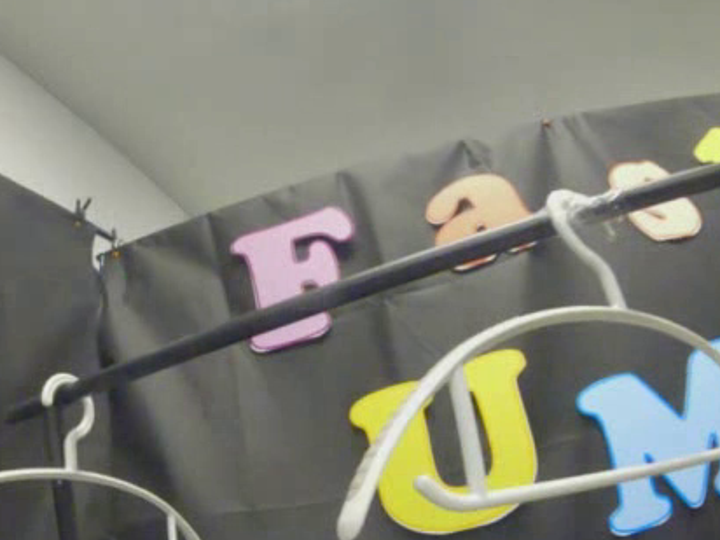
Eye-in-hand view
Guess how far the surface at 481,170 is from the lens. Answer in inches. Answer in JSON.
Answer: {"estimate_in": 51.6}
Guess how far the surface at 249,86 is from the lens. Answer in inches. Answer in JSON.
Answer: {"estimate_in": 91.2}
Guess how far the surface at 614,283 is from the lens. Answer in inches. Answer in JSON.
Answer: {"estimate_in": 13.4}
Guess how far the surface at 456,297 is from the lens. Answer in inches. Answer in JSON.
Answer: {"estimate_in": 44.9}
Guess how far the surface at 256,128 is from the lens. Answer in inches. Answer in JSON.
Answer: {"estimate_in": 99.8}
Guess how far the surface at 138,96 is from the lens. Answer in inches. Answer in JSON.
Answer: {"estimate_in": 87.0}
